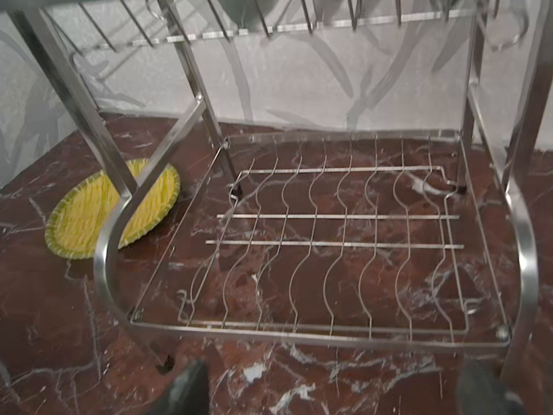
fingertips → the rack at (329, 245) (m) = 0.356
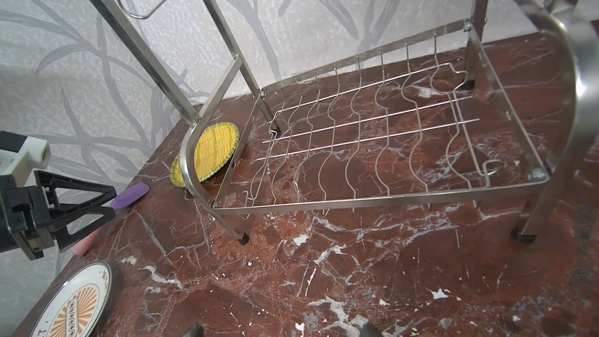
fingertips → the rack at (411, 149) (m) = 0.316
